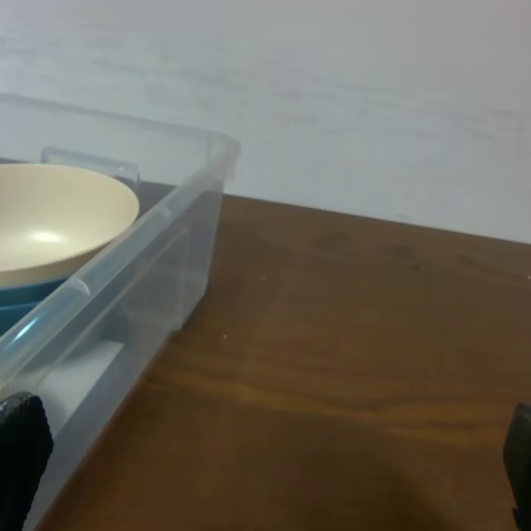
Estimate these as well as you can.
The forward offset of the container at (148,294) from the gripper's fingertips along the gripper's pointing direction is 7.2 inches.
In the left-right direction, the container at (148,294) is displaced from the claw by 2.9 inches left.
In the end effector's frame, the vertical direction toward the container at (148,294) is down.
